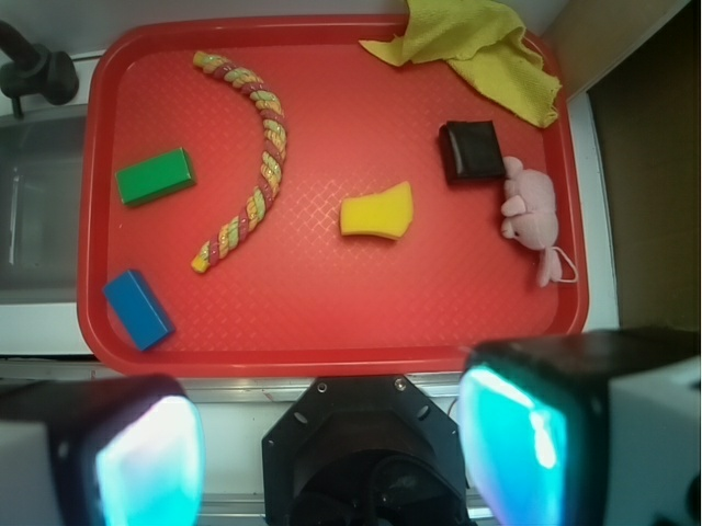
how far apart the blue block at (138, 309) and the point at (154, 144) Just about 14.6 centimetres.
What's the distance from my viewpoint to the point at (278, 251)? Approximately 30.4 centimetres.
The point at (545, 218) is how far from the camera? About 29.2 centimetres from the camera.
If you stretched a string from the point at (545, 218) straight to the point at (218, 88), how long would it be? It's about 30.5 centimetres.
